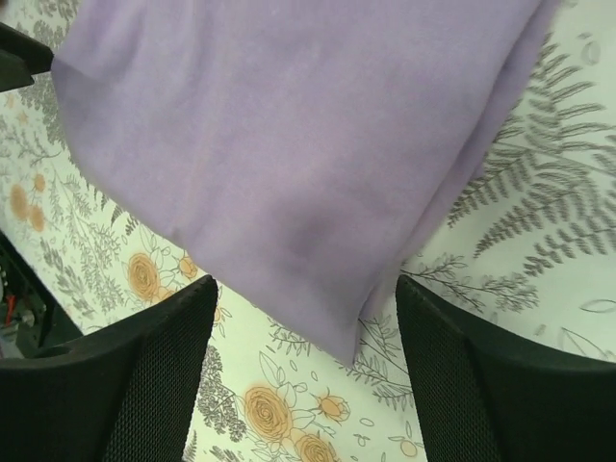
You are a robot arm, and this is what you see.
Q1. How far is the lilac cloth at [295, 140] displaced sideways from the gripper fingers? Answer in millimetres. A rough figure will do.
A1. 5 mm left, more or less.

Q2. For this frame, decide whether the end effector is aligned with the flowered cover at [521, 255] to within 41 mm. Return a boolean.
A2. False

Q3. If the gripper moves 180 mm in the direction it points, is it still short of the lilac cloth, or not? Return a boolean.
A3. False

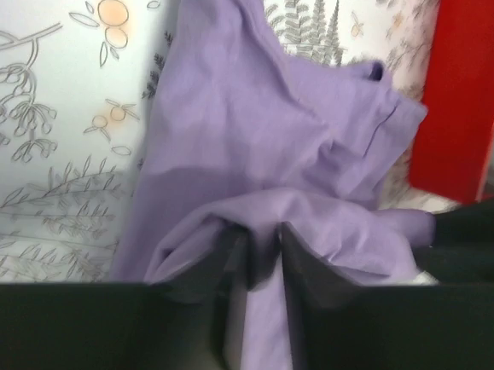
Q4. How far is the flowered cover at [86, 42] displaced sideways from the gripper fingers? Answer in millimetres. A rough figure will do.
A4. 75 mm left, more or less.

Q5. If the gripper moves 50 mm in the direction it points, is it still short of the lilac cloth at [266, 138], or not? Return a boolean.
A5. True

